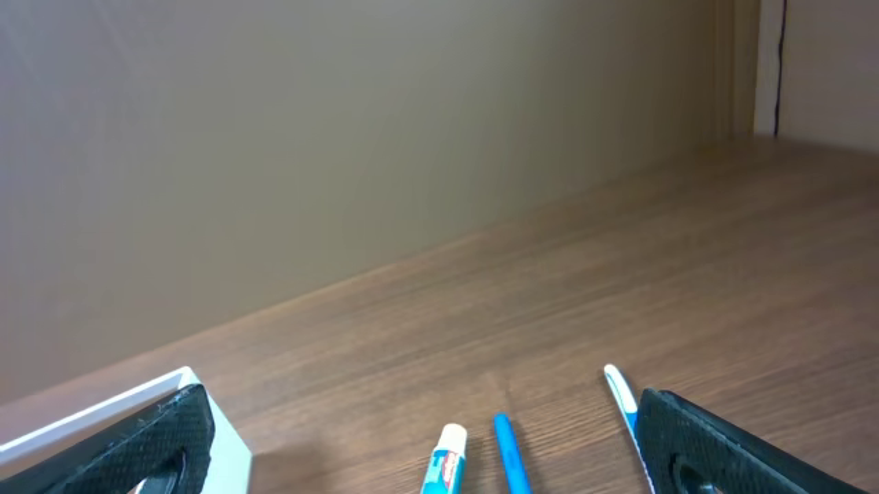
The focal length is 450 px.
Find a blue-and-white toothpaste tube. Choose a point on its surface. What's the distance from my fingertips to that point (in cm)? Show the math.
Where the fingertips would meet: at (434, 409), depth ≈ 9.5 cm
Blue-and-white toothpaste tube: at (441, 468), depth ≈ 28.4 cm
Ahead = object depth − fingertip depth = 28.4 − 9.5 = 18.9 cm
Right of the fingertips ≈ 0.4 cm
Down from the fingertips ≈ 10.8 cm
Straight-line distance = √(ahead² + right² + down²) = √(18.9² + 0.4² + 10.8²) = 21.8 cm
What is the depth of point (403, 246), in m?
0.637
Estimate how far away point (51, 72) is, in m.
0.489
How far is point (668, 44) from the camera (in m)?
0.584
